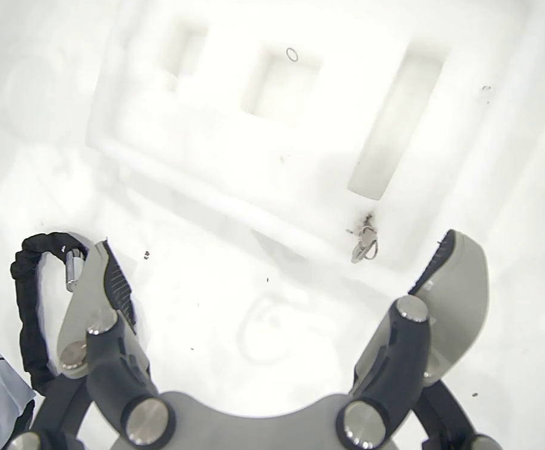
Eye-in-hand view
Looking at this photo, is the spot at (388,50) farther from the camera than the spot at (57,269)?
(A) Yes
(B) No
B
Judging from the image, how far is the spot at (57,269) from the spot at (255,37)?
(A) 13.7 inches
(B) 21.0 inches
A
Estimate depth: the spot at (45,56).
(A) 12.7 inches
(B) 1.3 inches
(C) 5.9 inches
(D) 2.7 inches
A
